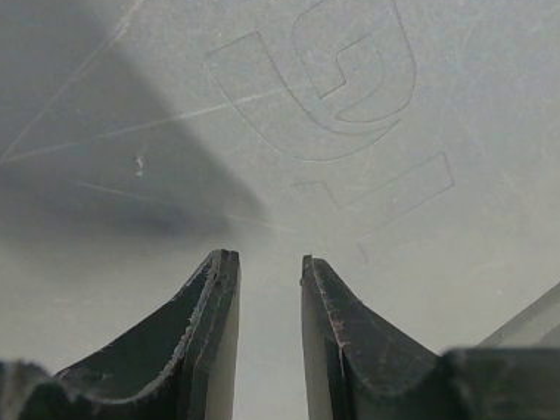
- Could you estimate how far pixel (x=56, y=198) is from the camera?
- 0.135 m
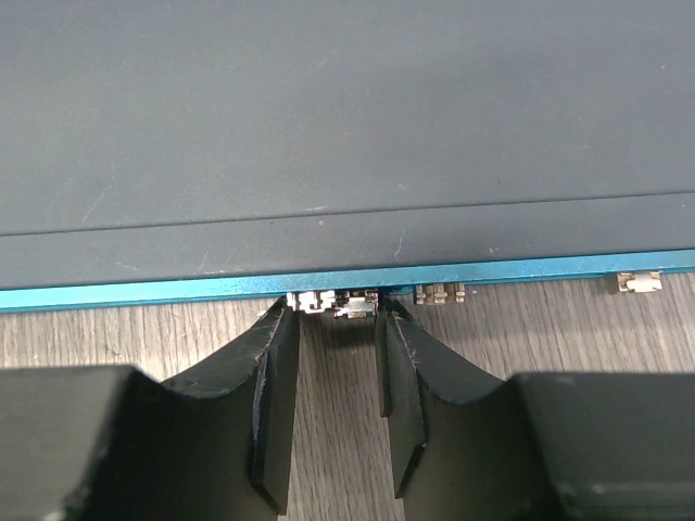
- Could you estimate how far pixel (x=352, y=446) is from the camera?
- 0.147 m
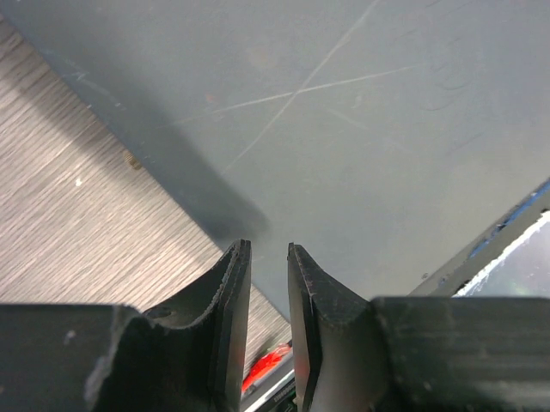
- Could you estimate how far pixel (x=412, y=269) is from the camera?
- 0.244 m
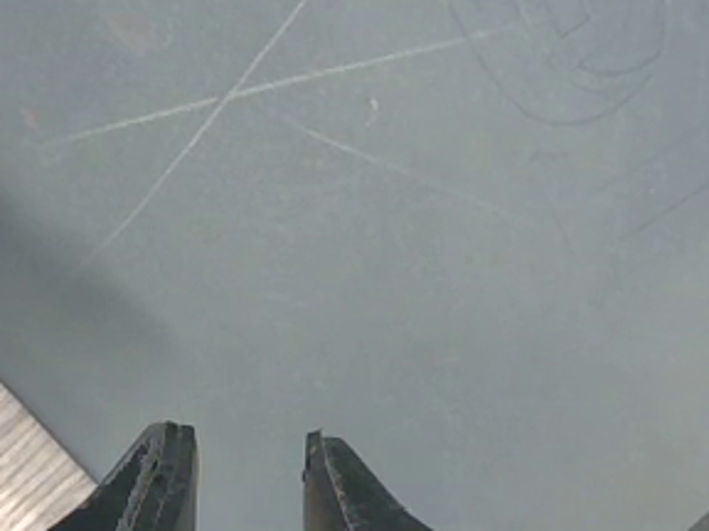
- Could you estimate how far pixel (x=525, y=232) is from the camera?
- 0.229 m
